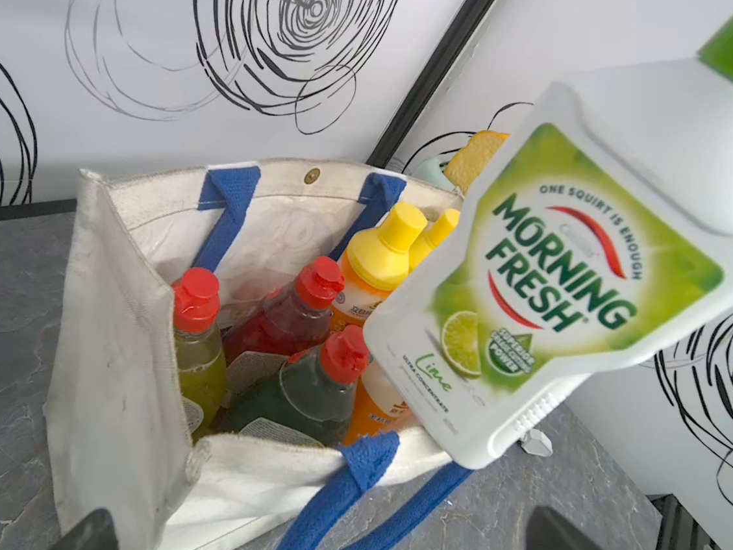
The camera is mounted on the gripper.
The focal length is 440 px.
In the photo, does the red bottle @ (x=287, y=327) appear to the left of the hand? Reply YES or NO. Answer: YES
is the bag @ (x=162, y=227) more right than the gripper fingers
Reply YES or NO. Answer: NO
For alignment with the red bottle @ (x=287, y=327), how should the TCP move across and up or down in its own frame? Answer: 2.3 cm left, 8.4 cm down
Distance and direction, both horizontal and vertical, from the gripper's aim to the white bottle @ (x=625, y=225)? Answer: 9.8 cm right, 3.9 cm up
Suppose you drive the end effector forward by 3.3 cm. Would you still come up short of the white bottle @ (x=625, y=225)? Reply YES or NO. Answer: YES
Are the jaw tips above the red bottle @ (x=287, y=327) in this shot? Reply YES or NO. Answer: NO
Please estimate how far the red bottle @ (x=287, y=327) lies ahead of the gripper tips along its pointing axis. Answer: about 20.2 cm
